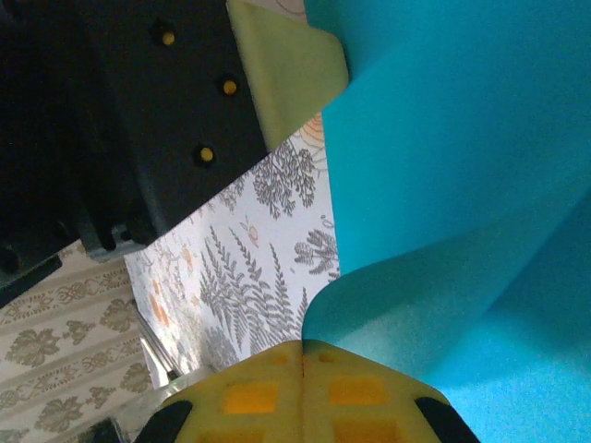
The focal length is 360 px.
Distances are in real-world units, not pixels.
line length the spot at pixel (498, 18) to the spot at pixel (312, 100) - 2 inches.
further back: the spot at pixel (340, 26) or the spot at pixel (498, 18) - The spot at pixel (340, 26).
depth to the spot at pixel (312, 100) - 4 inches.
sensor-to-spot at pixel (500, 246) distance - 3 inches.
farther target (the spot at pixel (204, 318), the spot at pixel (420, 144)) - The spot at pixel (204, 318).
